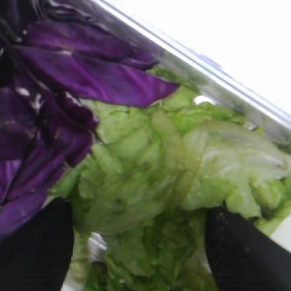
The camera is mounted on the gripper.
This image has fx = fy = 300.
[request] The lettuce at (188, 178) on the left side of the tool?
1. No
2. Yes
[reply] 1
